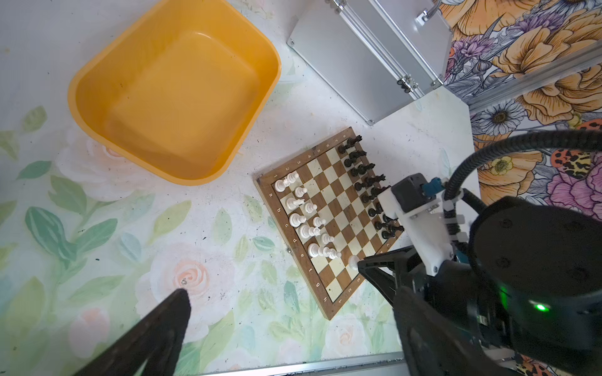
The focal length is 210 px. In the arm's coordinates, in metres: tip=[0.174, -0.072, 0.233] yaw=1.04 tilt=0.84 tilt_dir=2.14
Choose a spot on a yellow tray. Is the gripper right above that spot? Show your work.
Yellow tray: pixel (168, 97)
Going straight down, the gripper lands at: (216, 261)
Offset right in the image ≈ -0.083 m
Offset up in the image ≈ 0.209 m
Image right, in the arm's axes = (cos(yaw), sin(yaw)) = (cos(1.04), sin(1.04)) = (0.506, 0.862)
Image up, in the arm's axes = (-sin(yaw), cos(yaw)) = (-0.862, 0.506)
Move = offset right × image right + offset up × image up = -0.083 × (0.506, 0.862) + 0.209 × (-0.862, 0.506) = (-0.222, 0.034) m
Goal = tip + move = (0.174, -0.072) + (-0.222, 0.034) = (-0.048, -0.038) m
Distance to move = √((-0.222)² + 0.034²) = 0.225 m
Lined up (within 0.02 m)? 0.225 ≥ 0.02, so no
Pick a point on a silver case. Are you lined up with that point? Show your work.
Silver case: pixel (367, 46)
Going straight down, the gripper lands at: (216, 261)
Offset right in the image ≈ 0.201 m
Offset up in the image ≈ 0.325 m
Image right, in the arm's axes = (cos(yaw), sin(yaw)) = (cos(1.04), sin(1.04)) = (0.506, 0.862)
Image up, in the arm's axes = (-sin(yaw), cos(yaw)) = (-0.862, 0.506)
Move = offset right × image right + offset up × image up = 0.201 × (0.506, 0.862) + 0.325 × (-0.862, 0.506) = (-0.178, 0.338) m
Goal = tip + move = (0.174, -0.072) + (-0.178, 0.338) = (-0.004, 0.266) m
Distance to move = √((-0.178)² + 0.338²) = 0.382 m
Lined up (within 0.02 m)? 0.382 ≥ 0.02, so no
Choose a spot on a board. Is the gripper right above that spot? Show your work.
Board: pixel (333, 281)
Going straight down, the gripper lands at: (216, 261)
Offset right in the image ≈ 0.184 m
Offset up in the image ≈ -0.036 m
Image right, in the arm's axes = (cos(yaw), sin(yaw)) = (cos(1.04), sin(1.04)) = (0.506, 0.862)
Image up, in the arm's axes = (-sin(yaw), cos(yaw)) = (-0.862, 0.506)
Move = offset right × image right + offset up × image up = 0.184 × (0.506, 0.862) + (-0.036) × (-0.862, 0.506) = (0.124, 0.140) m
Goal = tip + move = (0.174, -0.072) + (0.124, 0.140) = (0.298, 0.068) m
Distance to move = √(0.124² + 0.140²) = 0.187 m
Lined up (within 0.02 m)? 0.187 ≥ 0.02, so no
